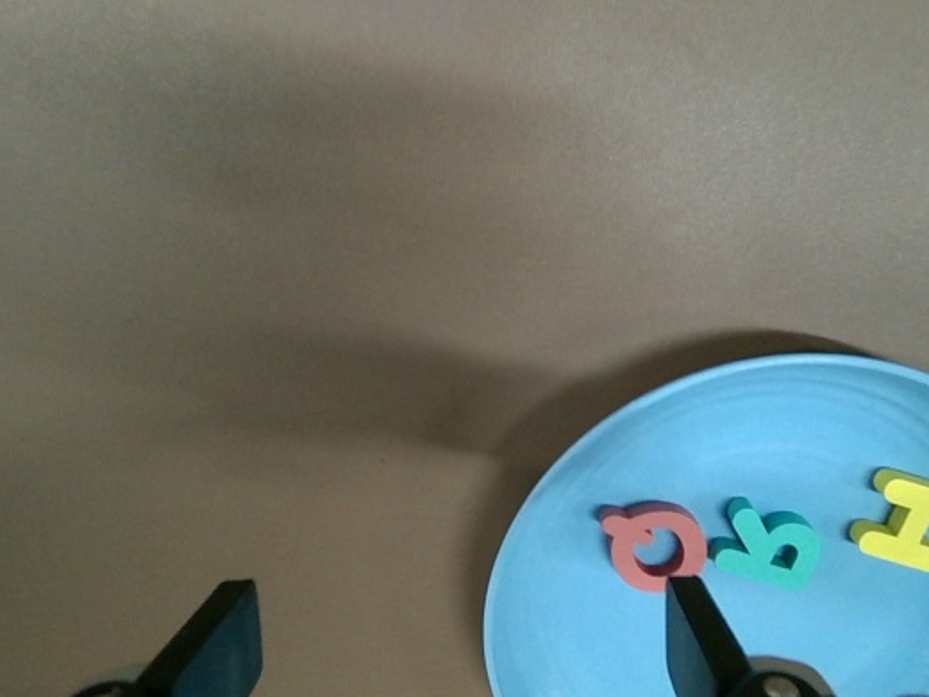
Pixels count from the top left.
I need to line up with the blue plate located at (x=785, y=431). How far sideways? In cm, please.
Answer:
10.3cm right
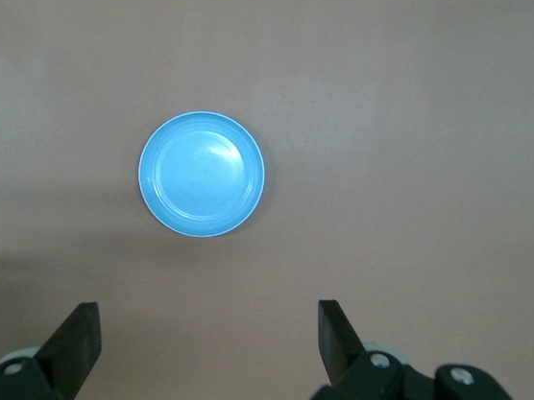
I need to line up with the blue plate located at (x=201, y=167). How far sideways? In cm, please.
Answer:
3.9cm left
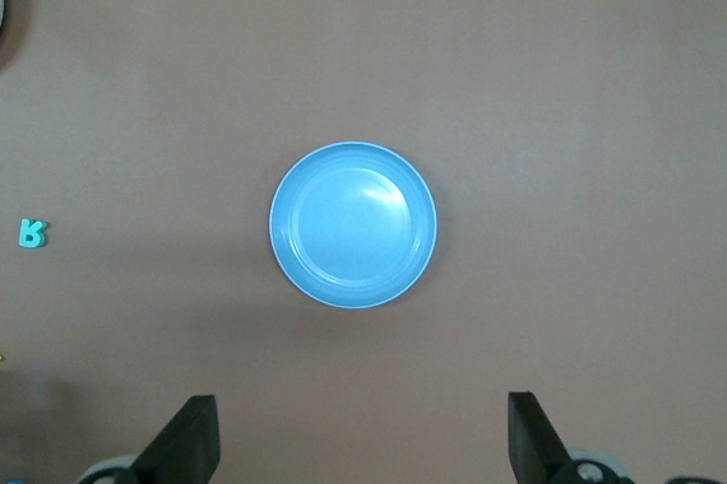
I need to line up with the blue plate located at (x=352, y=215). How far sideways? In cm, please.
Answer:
3.9cm left
